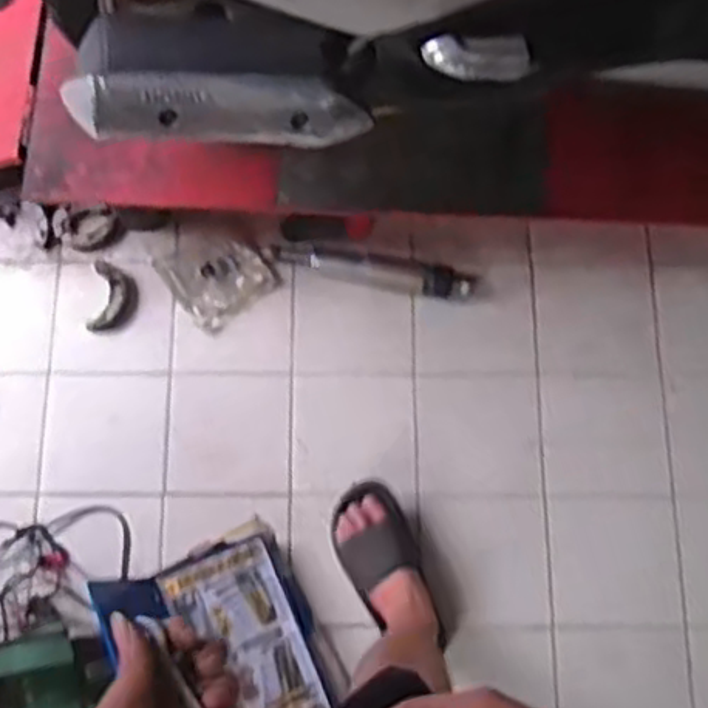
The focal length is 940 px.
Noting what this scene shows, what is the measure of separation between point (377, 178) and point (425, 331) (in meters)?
0.268

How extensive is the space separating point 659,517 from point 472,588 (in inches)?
12.88

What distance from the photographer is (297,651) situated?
140.2 cm

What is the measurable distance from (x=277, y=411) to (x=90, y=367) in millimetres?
328

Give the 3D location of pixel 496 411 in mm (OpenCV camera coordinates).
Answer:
(238, 97, 1570)

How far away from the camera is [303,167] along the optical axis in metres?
1.532

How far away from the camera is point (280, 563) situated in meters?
1.463

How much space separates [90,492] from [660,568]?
931 mm

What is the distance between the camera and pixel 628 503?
1.537 meters

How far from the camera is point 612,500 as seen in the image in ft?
5.036

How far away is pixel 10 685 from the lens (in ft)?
4.439

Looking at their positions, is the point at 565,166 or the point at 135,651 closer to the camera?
the point at 135,651

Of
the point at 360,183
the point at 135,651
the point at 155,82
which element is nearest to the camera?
the point at 135,651

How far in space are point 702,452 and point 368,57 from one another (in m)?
0.870

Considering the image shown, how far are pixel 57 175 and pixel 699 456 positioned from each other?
113.9 centimetres

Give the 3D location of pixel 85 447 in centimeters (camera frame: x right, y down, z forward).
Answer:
(-44.7, 15.6, 154.7)

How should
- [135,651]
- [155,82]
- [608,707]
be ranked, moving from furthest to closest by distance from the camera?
[608,707] → [155,82] → [135,651]

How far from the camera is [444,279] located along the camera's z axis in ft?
5.291

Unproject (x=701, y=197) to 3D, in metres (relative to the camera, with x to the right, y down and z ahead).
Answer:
(0.563, -0.254, 1.554)

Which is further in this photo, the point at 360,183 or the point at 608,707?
the point at 360,183

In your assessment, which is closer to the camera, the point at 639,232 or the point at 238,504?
the point at 238,504

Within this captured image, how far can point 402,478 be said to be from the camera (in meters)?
1.539

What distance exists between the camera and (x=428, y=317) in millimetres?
1605
